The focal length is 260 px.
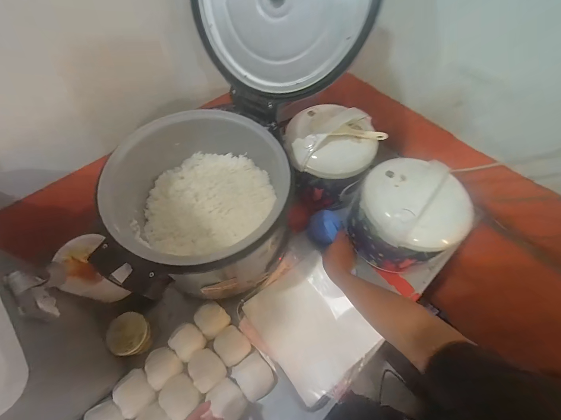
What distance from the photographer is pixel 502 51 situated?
71.2 centimetres

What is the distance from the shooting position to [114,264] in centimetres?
44.0

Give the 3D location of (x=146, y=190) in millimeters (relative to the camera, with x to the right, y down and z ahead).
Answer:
(-314, -47, 601)

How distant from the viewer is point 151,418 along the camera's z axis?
0.533 metres

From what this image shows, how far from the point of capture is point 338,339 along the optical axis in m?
0.632

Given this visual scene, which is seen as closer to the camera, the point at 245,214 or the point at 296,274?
the point at 245,214

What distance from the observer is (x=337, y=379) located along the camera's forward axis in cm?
58.7

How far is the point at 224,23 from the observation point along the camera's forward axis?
1.714 ft

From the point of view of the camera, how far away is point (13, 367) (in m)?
0.329

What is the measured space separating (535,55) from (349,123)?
443mm

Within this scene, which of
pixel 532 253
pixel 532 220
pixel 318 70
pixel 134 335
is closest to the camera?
pixel 318 70

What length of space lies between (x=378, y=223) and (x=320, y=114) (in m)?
0.344

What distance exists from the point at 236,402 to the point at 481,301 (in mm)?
1159

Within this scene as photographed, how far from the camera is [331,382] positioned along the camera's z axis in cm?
58.6

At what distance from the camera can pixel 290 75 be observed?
1.707 ft

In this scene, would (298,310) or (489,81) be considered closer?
(298,310)

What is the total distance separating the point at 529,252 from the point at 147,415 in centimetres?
117.5

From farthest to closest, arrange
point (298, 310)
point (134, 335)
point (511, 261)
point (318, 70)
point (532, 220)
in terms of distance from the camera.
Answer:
1. point (511, 261)
2. point (532, 220)
3. point (298, 310)
4. point (134, 335)
5. point (318, 70)

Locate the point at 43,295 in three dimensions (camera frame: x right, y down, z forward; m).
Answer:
(-0.426, 0.153, 0.463)

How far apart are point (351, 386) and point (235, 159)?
0.596m

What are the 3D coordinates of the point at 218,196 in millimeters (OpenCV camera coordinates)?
(-162, -36, 673)

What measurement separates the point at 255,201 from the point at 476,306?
121.2cm

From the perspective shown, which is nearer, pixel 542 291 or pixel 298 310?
pixel 298 310
